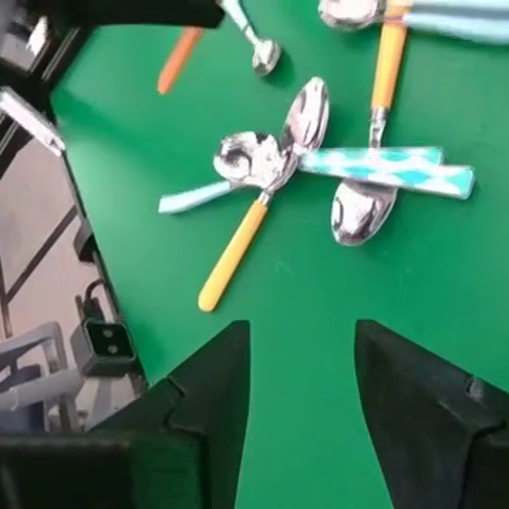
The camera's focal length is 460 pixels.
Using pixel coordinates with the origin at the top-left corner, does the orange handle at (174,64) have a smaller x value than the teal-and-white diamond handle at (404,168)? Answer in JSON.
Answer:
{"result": "yes"}
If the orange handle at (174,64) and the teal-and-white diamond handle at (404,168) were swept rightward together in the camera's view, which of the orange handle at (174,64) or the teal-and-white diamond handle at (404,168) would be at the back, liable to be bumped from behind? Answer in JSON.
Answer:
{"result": "the orange handle"}
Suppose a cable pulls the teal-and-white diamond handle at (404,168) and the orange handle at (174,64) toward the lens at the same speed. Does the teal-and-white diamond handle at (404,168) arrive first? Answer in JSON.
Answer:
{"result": "yes"}
